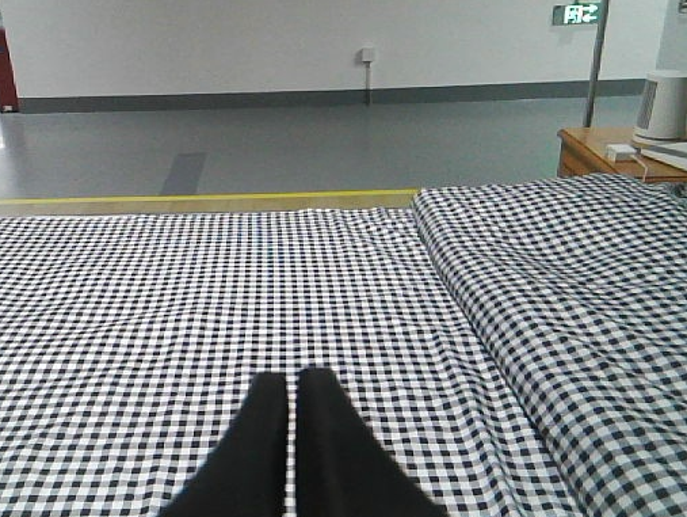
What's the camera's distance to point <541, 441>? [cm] 79.9 centimetres.
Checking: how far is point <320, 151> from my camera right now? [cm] 371.6 centimetres.
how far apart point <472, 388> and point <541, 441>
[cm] 11.3 centimetres.
